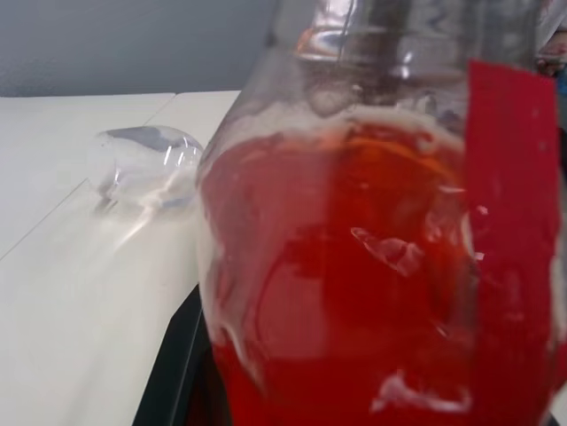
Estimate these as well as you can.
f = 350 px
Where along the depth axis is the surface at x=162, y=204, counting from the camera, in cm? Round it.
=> approx. 30 cm
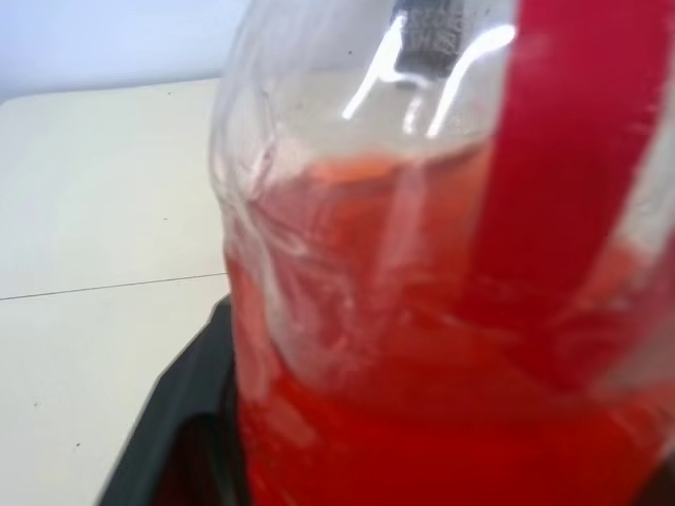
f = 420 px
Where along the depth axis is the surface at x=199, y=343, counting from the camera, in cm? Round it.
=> approx. 7 cm
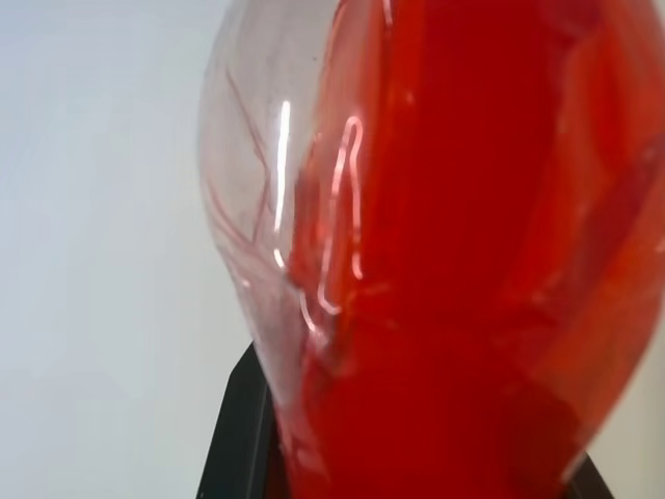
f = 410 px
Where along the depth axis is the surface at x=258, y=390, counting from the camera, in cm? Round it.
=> approx. 7 cm
